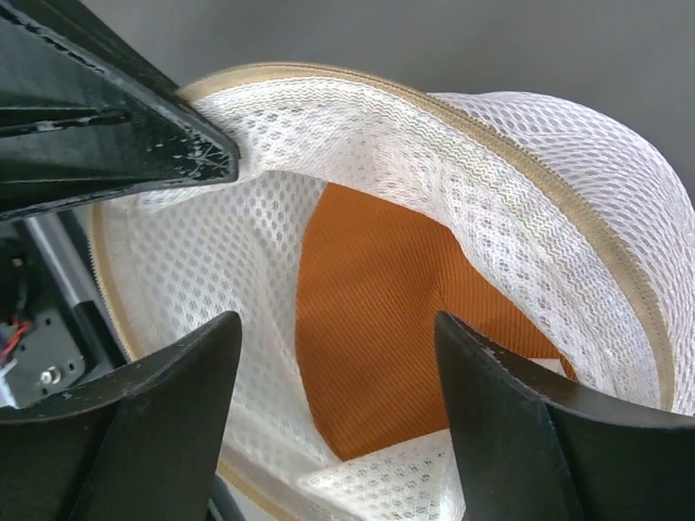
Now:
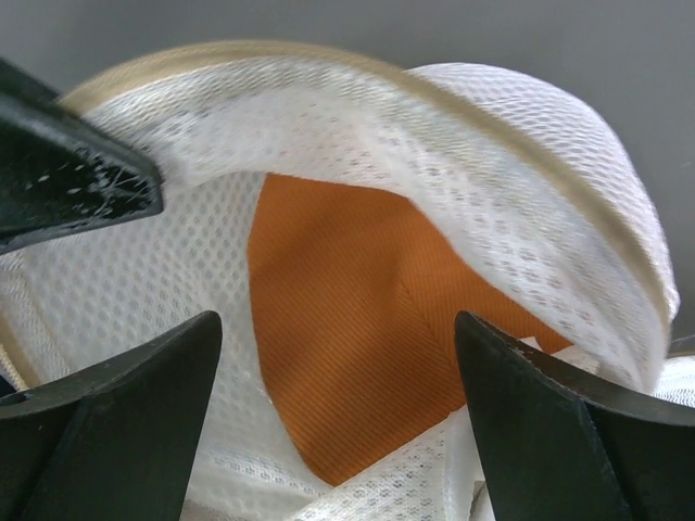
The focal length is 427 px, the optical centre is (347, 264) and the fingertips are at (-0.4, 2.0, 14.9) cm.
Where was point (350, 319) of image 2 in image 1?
[383, 311]
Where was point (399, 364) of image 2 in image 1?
[422, 361]
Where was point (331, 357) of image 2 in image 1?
[360, 340]
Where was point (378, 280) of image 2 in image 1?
[416, 282]
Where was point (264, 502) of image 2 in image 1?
[279, 460]
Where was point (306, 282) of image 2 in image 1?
[350, 271]
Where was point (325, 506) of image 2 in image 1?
[329, 477]
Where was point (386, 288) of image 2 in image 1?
[422, 290]
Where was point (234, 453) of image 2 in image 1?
[262, 405]
